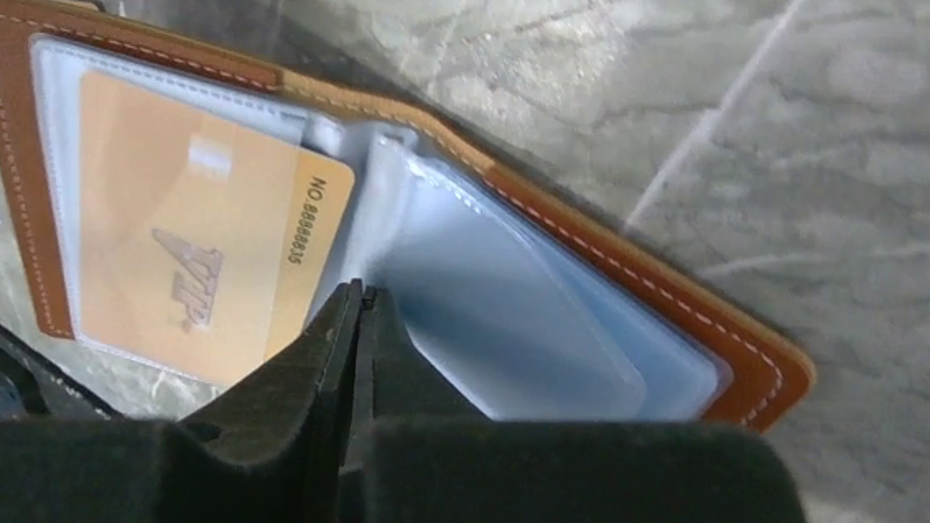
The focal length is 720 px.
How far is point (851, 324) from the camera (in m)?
0.100
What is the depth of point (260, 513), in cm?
4.7
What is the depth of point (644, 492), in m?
0.031
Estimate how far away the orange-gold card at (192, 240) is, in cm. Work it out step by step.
Physical span: about 5.4 cm
Endpoints: (81, 201), (317, 285)
Apparent span = sqrt((317 - 81)^2 + (285 - 201)^2) = 251 px
Depth = focal length * physical span / apparent span = 720 * 5.4 / 251 = 15.5 cm
